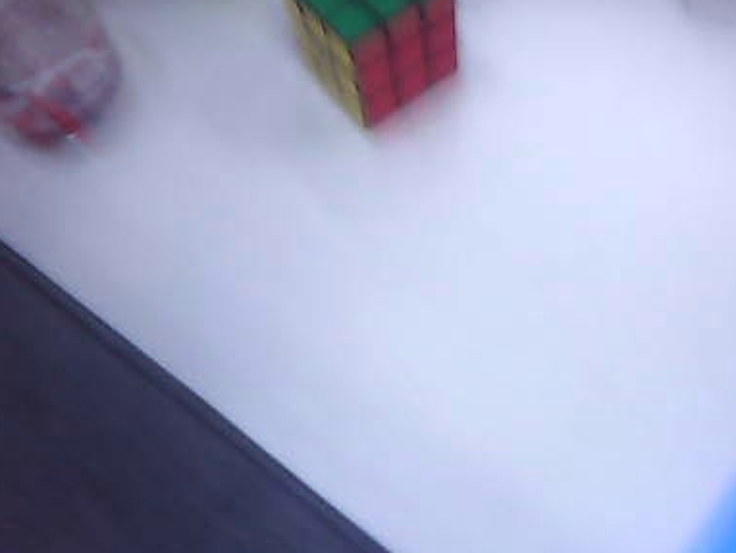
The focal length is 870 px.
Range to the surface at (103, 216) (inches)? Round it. 17
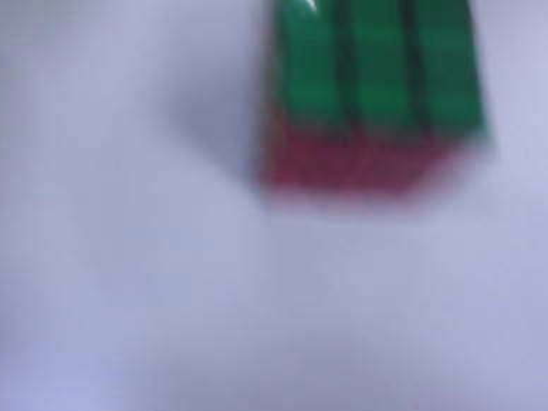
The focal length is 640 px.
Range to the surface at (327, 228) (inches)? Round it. 9
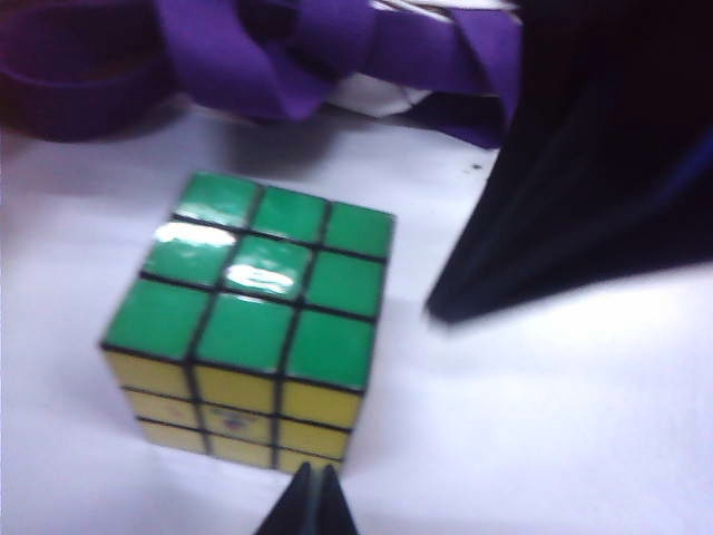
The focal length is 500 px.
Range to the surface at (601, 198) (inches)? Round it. 4
